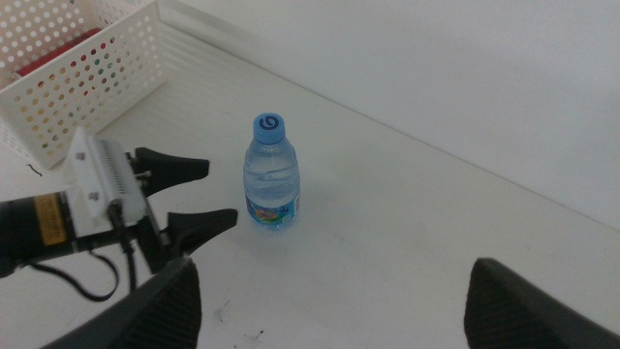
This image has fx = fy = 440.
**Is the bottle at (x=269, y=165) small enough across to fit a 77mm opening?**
yep

